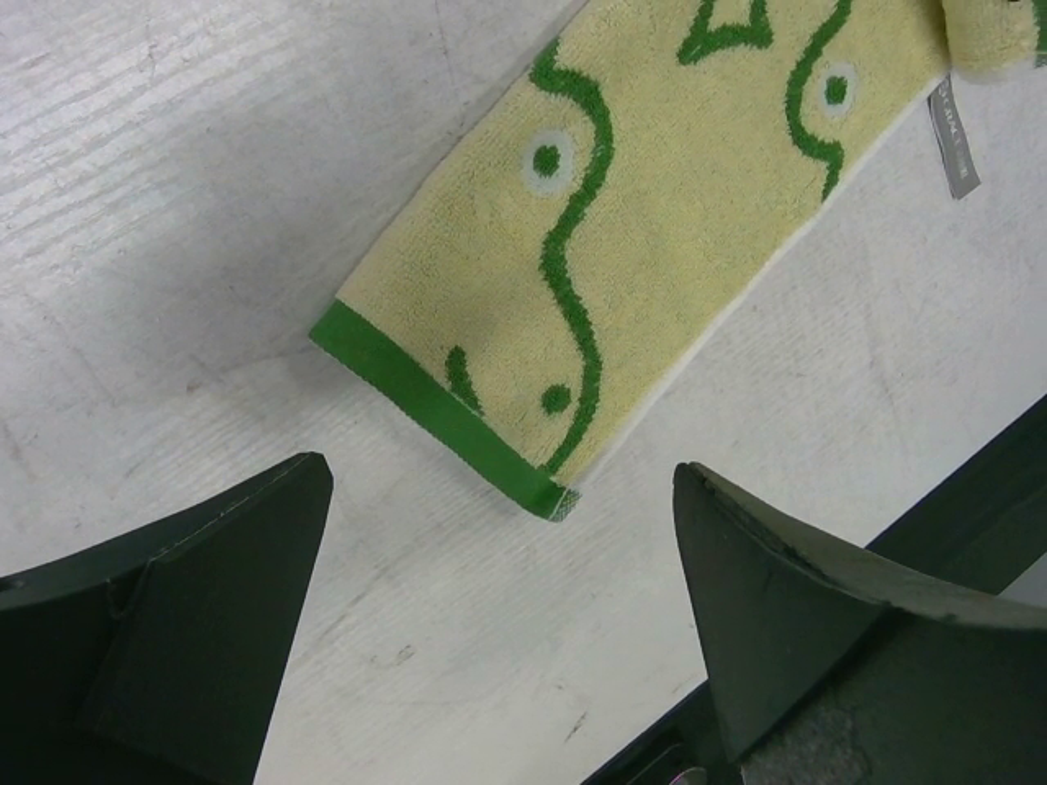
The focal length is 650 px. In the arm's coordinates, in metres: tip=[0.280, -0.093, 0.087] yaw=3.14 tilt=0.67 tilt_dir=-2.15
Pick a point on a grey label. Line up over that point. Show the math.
Grey label: at (951, 131)
Spot straight below the gripper: (421, 385)
Gap right in the picture ~ 0.239 m
Gap up in the picture ~ 0.084 m
Picture right, in the arm's axes = (cos(yaw), sin(yaw)) = (cos(3.14), sin(3.14)) = (-1.000, 0.002)
Picture up, in the arm's axes = (-sin(yaw), cos(yaw)) = (-0.002, -1.000)
Move = gap right * picture right + gap up * picture up = 0.239 * (-1.000, 0.002) + 0.084 * (-0.002, -1.000) = (-0.239, -0.084) m
Target = tip + move = (0.280, -0.093) + (-0.239, -0.084) = (0.041, -0.177) m
Distance to move = sqrt((-0.239)**2 + (-0.084)**2) = 0.253 m
Lined up before the move (within 0.02 m)? 0.253 >= 0.02, so no
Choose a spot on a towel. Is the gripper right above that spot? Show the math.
Towel: at (573, 252)
Spot straight below the gripper: (421, 385)
Gap right in the picture ~ 0.055 m
Gap up in the picture ~ 0.040 m
Picture right, in the arm's axes = (cos(yaw), sin(yaw)) = (cos(3.14), sin(3.14)) = (-1.000, 0.002)
Picture up, in the arm's axes = (-sin(yaw), cos(yaw)) = (-0.002, -1.000)
Move = gap right * picture right + gap up * picture up = 0.055 * (-1.000, 0.002) + 0.040 * (-0.002, -1.000) = (-0.055, -0.040) m
Target = tip + move = (0.280, -0.093) + (-0.055, -0.040) = (0.225, -0.133) m
Distance to move = sqrt((-0.055)**2 + (-0.040)**2) = 0.068 m
Lined up (within 0.02 m)? 0.068 >= 0.02, so no
